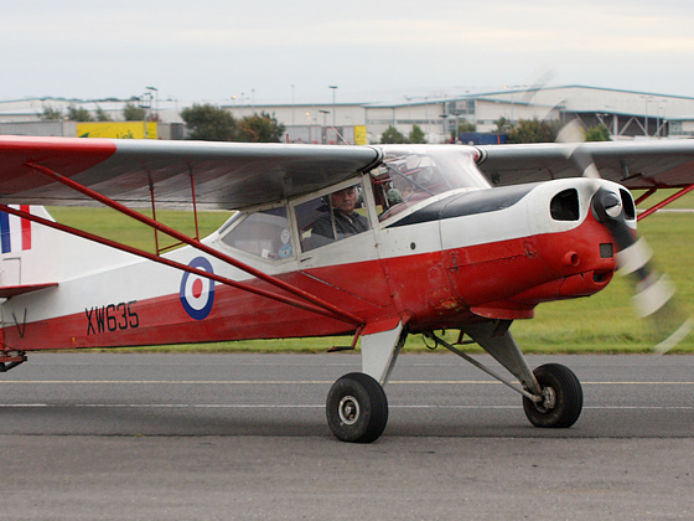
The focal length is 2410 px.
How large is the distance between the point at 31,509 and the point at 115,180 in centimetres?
651

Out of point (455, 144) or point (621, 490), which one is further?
point (455, 144)

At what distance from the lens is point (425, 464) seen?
65.5 ft

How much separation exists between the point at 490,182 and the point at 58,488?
8305 mm

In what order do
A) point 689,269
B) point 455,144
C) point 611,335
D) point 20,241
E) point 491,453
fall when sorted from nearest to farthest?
point 491,453 < point 455,144 < point 20,241 < point 611,335 < point 689,269

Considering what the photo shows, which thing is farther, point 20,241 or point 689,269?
point 689,269

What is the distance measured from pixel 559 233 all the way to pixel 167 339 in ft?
25.3

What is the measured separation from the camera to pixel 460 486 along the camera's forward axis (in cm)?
1811

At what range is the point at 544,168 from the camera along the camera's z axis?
27.2m

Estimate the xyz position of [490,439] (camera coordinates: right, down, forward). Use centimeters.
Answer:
(132, 165, 2223)

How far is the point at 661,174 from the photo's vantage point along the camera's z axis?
2909 cm

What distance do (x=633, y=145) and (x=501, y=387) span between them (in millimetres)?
4395

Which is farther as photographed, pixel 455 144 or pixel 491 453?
pixel 455 144

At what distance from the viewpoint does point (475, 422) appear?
2432 centimetres

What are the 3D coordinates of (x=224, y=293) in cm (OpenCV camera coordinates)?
(-129, 35, 2540)

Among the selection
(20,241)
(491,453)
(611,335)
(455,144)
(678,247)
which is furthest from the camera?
(678,247)

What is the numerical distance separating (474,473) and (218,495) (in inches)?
92.3

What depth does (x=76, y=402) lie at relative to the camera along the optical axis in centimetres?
2810

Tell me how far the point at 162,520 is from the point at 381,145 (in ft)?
27.2

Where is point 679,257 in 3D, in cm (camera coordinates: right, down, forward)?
(944, -9, 6863)

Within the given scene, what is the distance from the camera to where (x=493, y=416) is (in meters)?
25.0

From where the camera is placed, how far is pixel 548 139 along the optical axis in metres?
24.6

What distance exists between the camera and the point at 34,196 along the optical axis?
2293cm
